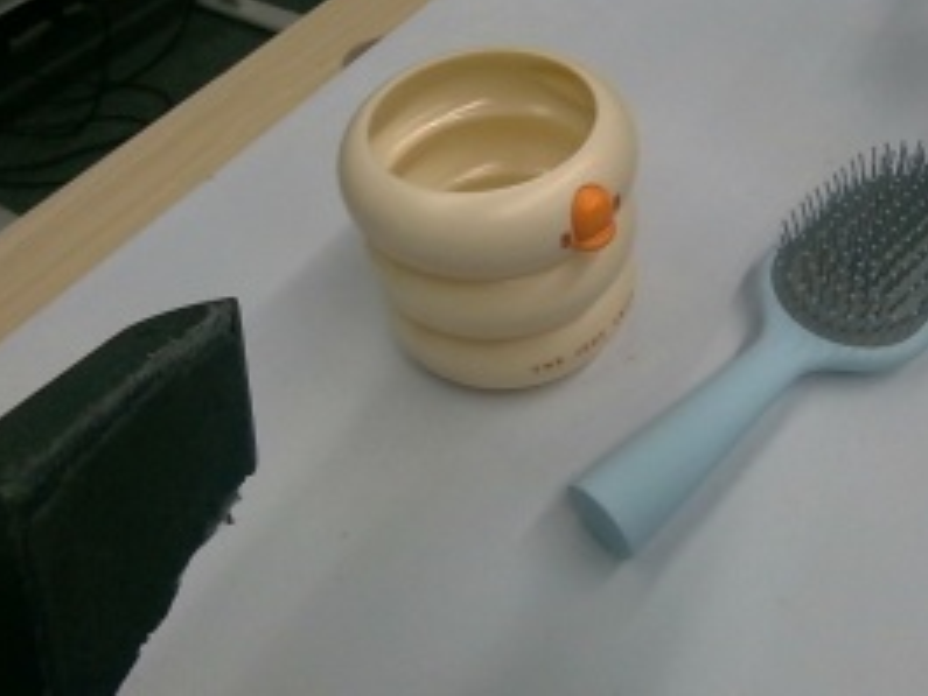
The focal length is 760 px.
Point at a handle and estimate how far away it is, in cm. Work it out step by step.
Position in the image: (642, 477)
Opposite edges: (673, 406), (723, 456)
Span in pixels = √((723 - 673)² + (456 - 406)²) = 71 px
Real span ≈ 2.4 cm
Depth = focal length × real span / span in pixels = 760 × 2.4 / 71 = 25.7 cm
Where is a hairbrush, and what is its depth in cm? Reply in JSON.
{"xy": [880, 264], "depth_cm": 29.4}
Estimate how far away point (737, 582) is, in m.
0.249
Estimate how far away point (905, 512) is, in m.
0.260
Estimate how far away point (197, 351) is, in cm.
7.5
